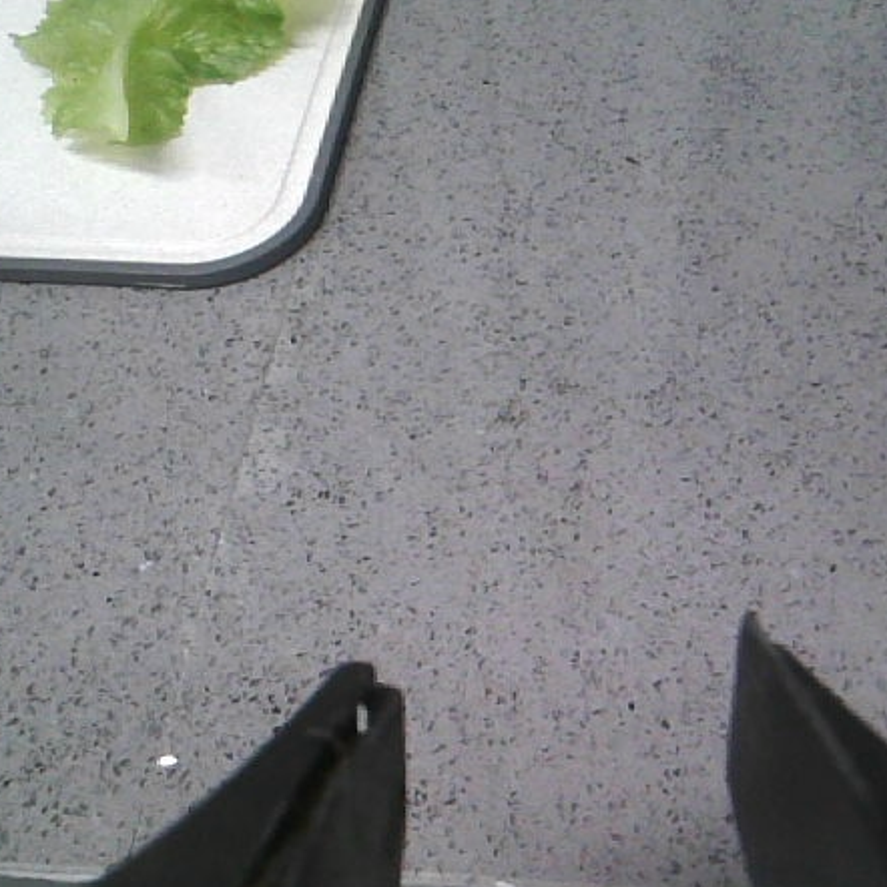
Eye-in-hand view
Prompt: Must the jaws be moved left so they line up with the cutting board near (7, 199)? Write 1 for yes and 0 for no.
Response: 1

Prompt: would 59 cm of forward travel leave the gripper short of the cutting board near (7, 199)
Write 1 for yes and 0 for no.
Response: 0

